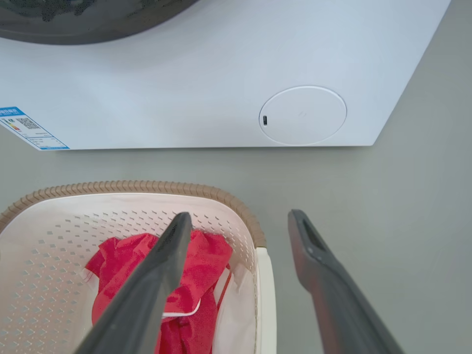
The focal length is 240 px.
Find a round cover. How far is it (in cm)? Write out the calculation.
Pixel: (301, 116)
Edge pixels: (259, 115), (346, 115)
Apparent size = 346 - 259 = 87 px
True size ≈ 9.6 cm
Depth = focal length * true size / apparent size = 240 * 9.6 / 87 = 26.5 cm
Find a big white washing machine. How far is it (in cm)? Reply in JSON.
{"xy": [191, 89], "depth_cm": 25.8}
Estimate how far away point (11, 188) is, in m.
0.466
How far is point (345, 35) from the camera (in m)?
0.184
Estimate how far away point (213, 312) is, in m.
0.235
